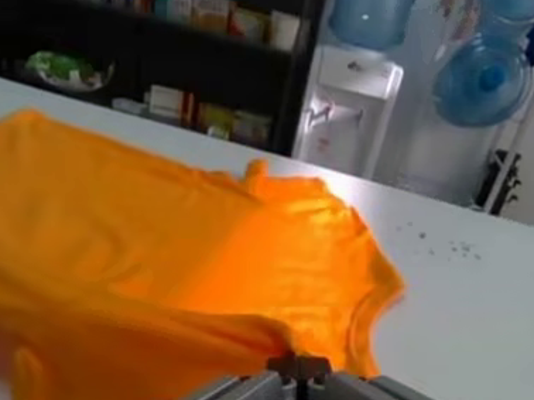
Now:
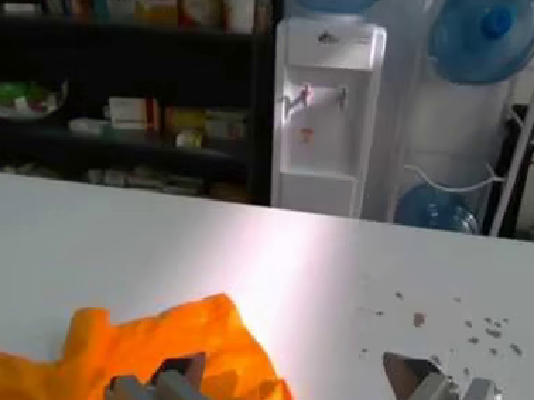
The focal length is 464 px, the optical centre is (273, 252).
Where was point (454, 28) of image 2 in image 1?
[458, 77]
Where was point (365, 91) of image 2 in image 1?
[378, 116]
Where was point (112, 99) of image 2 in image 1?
[154, 87]
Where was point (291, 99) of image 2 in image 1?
[316, 112]
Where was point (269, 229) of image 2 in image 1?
[324, 178]
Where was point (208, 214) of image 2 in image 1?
[282, 163]
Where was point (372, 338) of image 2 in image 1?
[393, 237]
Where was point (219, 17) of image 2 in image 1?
[263, 33]
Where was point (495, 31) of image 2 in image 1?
[490, 85]
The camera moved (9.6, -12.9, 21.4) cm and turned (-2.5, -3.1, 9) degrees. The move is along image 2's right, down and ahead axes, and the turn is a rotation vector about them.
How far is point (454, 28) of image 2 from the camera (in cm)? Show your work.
In image 1: (458, 77)
Lens distortion: small
Corrected for the turn = (458, 77) rotated by (2.5, 3.1, -9) degrees = (459, 19)
Shift in y = 19 − 28 = -9 px, too small to triangulate
Estimated depth ≈ 118.5 cm
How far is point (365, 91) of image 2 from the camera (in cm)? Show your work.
In image 1: (378, 116)
Lens distortion: small
Corrected for the turn = (378, 116) rotated by (2.5, 3.1, -9) degrees = (381, 75)
Shift in x = 381 − 365 = 16 px
Pixels from centre = 381 − 273 = 108 px
Depth = (focal length × move right − pixels from centre × move ahead) / shift = (464 × 9.6 − 108 × 21.4) / 16 = (4454.4 − 2311.2) / 16 = 2143.2 / 16 = 133.9 cm
